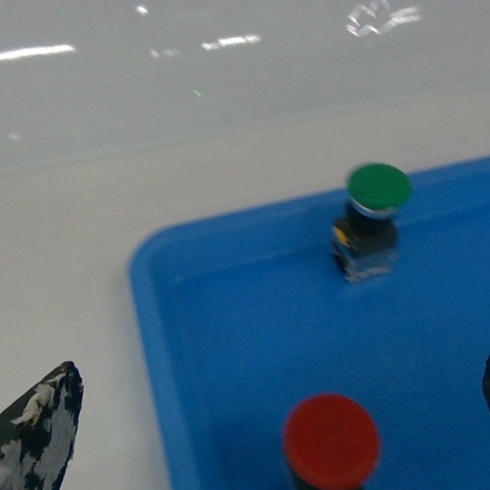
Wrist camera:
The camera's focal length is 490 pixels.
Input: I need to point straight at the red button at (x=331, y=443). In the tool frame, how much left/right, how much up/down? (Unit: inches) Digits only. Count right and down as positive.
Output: (1.0, 3.5)
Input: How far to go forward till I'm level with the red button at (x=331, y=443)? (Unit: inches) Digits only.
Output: 2.2
